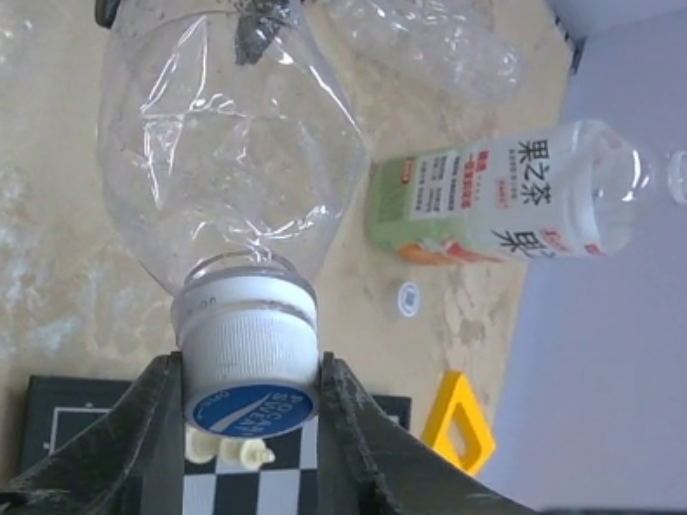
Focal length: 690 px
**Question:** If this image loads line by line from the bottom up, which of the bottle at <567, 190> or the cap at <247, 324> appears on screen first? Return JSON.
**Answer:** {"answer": "the cap"}

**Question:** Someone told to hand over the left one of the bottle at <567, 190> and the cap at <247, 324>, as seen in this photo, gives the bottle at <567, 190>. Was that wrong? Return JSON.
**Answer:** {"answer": "yes"}

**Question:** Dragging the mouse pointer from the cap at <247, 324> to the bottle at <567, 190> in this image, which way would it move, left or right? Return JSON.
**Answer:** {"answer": "right"}

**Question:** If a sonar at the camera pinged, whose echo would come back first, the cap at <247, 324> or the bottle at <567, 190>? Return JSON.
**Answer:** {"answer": "the cap"}

